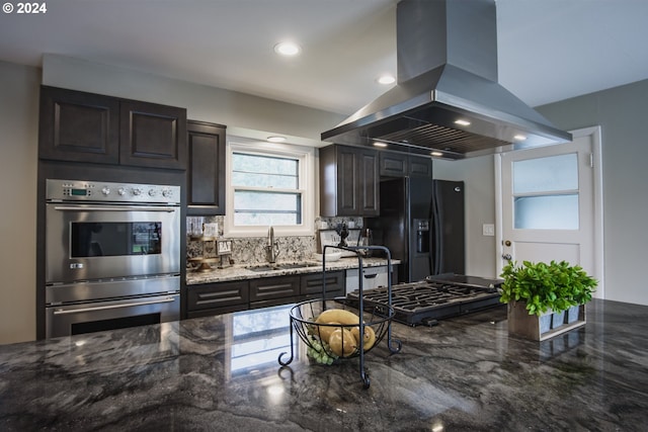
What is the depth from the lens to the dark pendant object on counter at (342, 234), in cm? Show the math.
Edges: (341, 223), (344, 247)
Actual span parallel to the image plane ≈ 27.7 cm
Span in pixels = sqrt((344 - 341)^2 + (247 - 223)^2) = 24 px
Focal length ≈ 330 px
Distance = focal length * actual span / span in pixels = 330 * 27.7 / 24 = 380.9 cm
